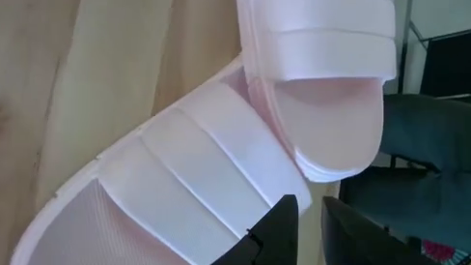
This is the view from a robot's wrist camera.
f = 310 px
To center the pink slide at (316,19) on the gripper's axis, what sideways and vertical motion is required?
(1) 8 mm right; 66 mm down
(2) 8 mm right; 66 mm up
2

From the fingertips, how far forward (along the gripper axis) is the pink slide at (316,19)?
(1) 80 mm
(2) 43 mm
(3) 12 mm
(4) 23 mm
1

